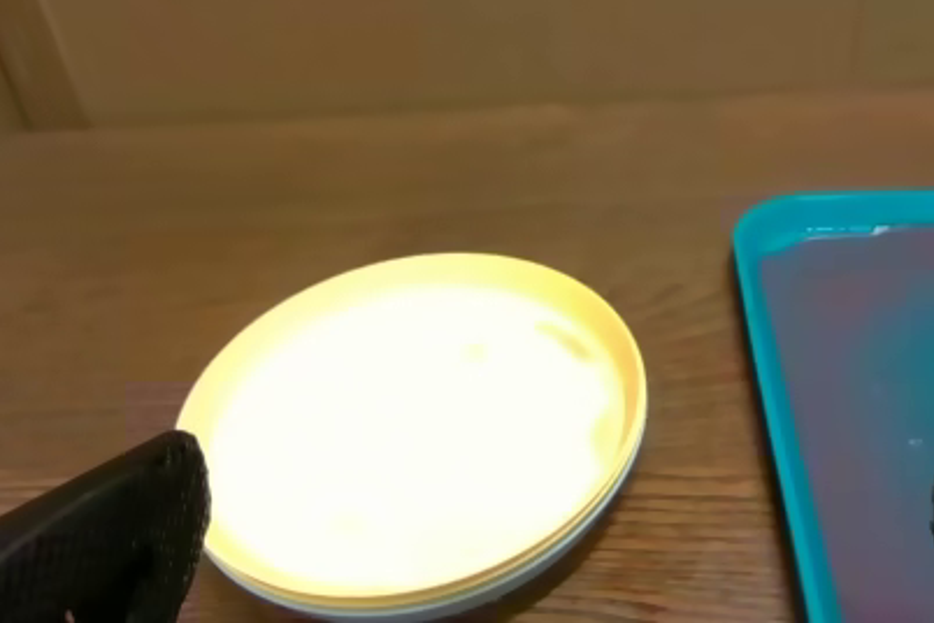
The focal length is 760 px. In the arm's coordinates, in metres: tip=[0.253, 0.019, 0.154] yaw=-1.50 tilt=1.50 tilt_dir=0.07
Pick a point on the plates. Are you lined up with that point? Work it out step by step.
Plates: at (572, 528)
Spot straight below the gripper: below the image
Offset right in the image ≈ -0.010 m
Offset up in the image ≈ 0.098 m
Image right, in the arm's axes = (cos(yaw), sin(yaw)) = (cos(-1.50), sin(-1.50)) = (0.071, -0.997)
Image up, in the arm's axes = (-sin(yaw), cos(yaw)) = (0.997, 0.071)
Move = offset right × image right + offset up × image up = -0.010 × (0.071, -0.997) + 0.098 × (0.997, 0.071) = (0.097, 0.017) m
Target = tip + move = (0.253, 0.019) + (0.097, 0.017) = (0.350, 0.036) m
Distance to move = √(0.097² + 0.017²) = 0.098 m
Lined up (within 0.02 m)? 0.098 ≥ 0.02, so no
